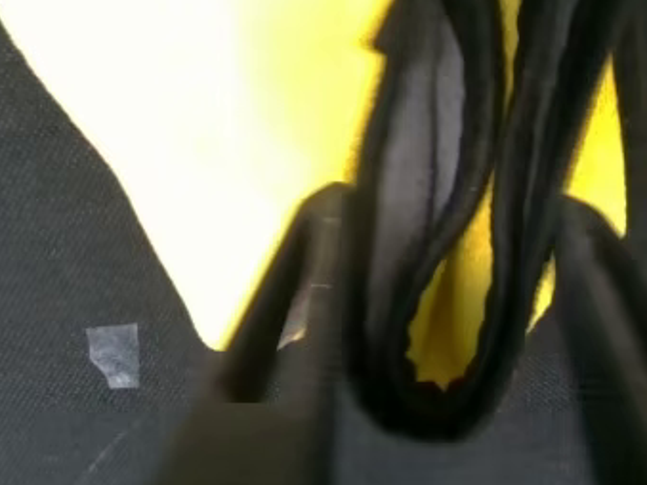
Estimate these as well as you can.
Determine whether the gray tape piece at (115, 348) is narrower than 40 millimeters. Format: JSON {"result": true}
